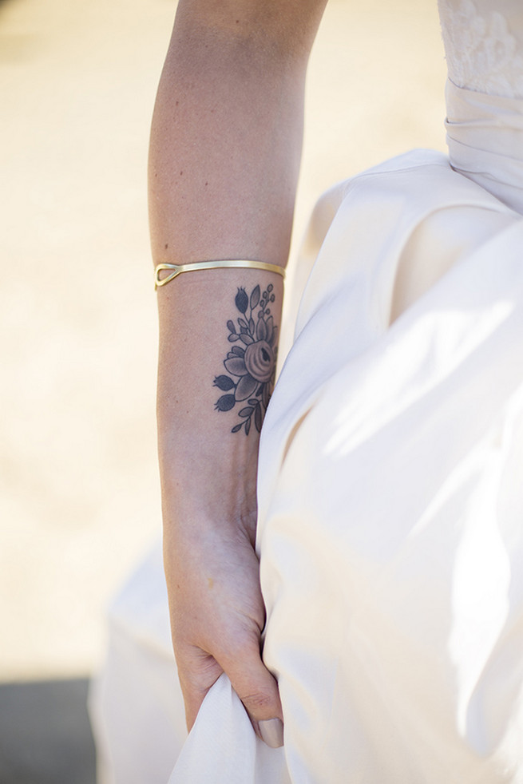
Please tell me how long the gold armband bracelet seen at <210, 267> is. 0.078 m
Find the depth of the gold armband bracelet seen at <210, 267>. 0.599 m
